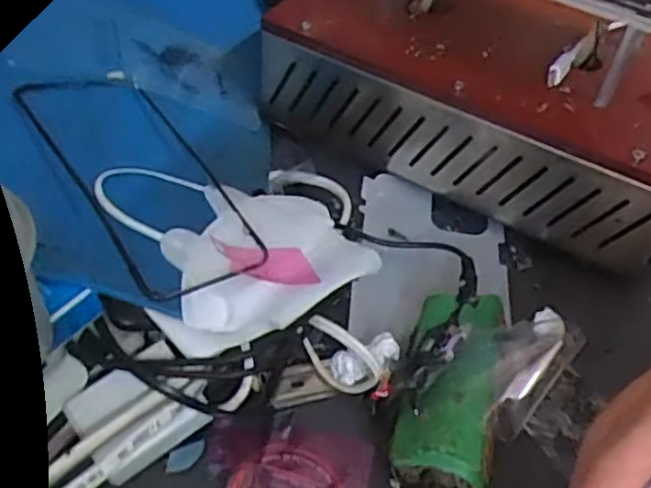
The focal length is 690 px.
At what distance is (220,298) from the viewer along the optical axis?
12.24 inches

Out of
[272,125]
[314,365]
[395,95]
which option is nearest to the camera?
[314,365]

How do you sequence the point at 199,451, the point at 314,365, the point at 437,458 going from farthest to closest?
1. the point at 314,365
2. the point at 199,451
3. the point at 437,458

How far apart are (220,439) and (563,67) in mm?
269

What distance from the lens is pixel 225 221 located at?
13.96 inches

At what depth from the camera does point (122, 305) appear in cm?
30.3

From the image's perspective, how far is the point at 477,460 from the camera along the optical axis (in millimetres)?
283

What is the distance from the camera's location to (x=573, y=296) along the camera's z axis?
1.368 feet

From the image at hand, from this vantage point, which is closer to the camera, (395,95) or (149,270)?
(149,270)

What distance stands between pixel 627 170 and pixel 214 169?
0.219 meters

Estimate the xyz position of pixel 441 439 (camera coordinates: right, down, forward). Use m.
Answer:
(0.049, 0.082, 0.289)

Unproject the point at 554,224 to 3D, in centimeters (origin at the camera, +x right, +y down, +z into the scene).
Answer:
(13.2, -1.1, 39.7)

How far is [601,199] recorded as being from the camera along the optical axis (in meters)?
0.369

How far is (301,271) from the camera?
0.337 m

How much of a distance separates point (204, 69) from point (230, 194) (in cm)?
12.4

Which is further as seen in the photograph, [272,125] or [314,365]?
[272,125]

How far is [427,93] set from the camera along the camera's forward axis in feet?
1.281

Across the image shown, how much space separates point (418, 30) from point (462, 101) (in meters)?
0.068

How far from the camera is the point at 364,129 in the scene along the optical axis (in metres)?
0.433

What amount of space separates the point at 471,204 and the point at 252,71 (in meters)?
0.183

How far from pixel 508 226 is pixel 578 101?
0.082 m

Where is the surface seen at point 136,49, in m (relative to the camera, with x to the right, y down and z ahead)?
(-0.115, -0.119, 0.418)
